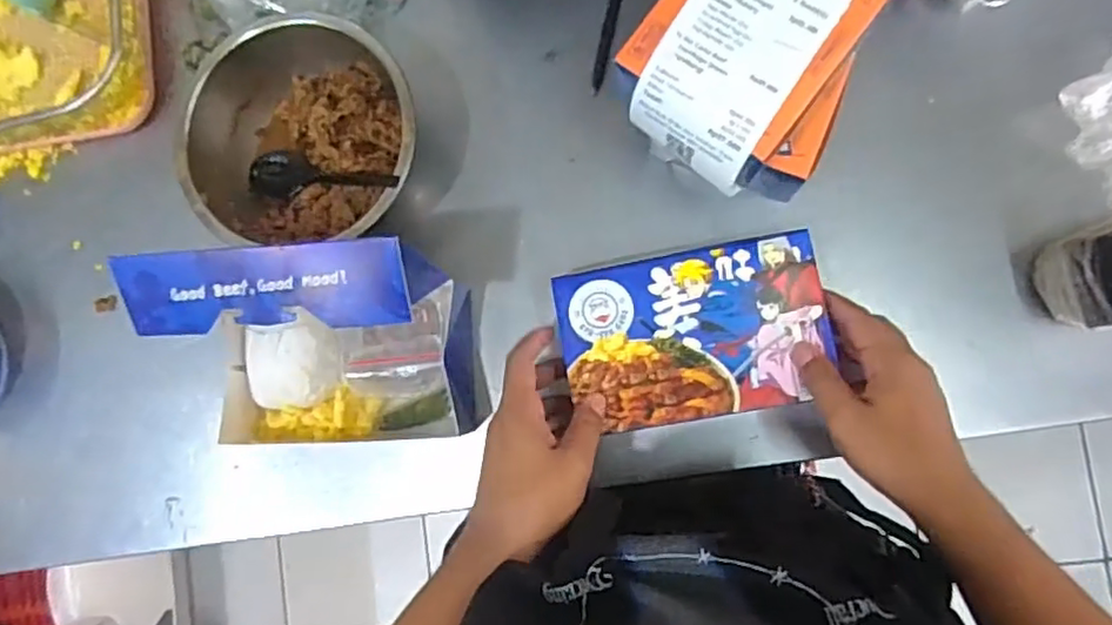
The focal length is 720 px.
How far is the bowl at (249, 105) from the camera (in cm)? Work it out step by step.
Endpoints: (178, 132), (415, 132)
True span: about 17.0 cm
Span in the image = 415 - 178 = 237 px
Distance from the camera = focal length * true span / span in the image = 720 * 17.0 / 237 = 51.6 cm
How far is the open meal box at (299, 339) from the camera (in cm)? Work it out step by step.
Endpoints: (131, 325), (471, 302)
True span: about 22.4 cm
Span in the image = sqrt((471 - 131)^2 + (325 - 302)^2) = 341 px
Distance from the camera = focal length * true span / span in the image = 720 * 22.4 / 341 = 47.3 cm
